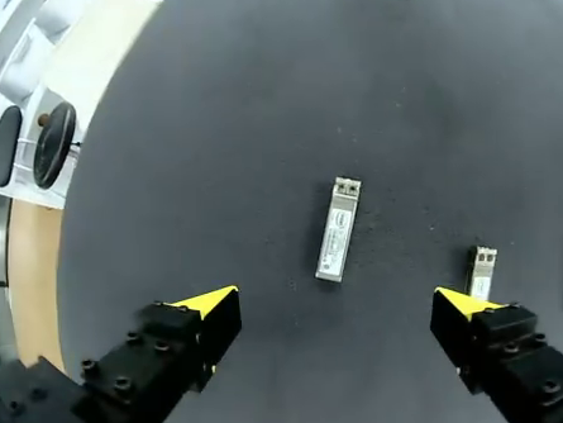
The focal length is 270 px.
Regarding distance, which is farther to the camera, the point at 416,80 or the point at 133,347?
the point at 416,80

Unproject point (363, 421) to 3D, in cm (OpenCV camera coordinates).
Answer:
(4.3, 13.5, 12.5)

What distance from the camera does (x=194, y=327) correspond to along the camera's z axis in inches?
3.00

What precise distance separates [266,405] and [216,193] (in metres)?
0.143

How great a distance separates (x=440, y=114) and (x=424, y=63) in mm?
45

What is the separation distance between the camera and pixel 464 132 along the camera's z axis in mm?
138

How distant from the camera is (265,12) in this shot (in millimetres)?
194

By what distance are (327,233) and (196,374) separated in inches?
4.00

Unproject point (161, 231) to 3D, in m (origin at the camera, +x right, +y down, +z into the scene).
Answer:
(-0.087, 0.015, 0.177)

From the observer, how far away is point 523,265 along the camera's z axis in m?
0.114

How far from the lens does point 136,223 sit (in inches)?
7.27

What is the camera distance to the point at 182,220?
174mm

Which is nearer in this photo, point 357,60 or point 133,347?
point 133,347

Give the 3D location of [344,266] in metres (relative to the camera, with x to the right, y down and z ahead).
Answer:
(0.035, 0.031, 0.144)

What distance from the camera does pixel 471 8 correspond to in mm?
148

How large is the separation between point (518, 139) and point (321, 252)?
0.521 feet

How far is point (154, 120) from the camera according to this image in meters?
0.197

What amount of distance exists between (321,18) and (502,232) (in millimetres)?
215

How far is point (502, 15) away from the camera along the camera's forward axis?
0.138 metres

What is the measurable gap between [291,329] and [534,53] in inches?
12.15

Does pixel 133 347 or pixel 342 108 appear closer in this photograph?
pixel 133 347
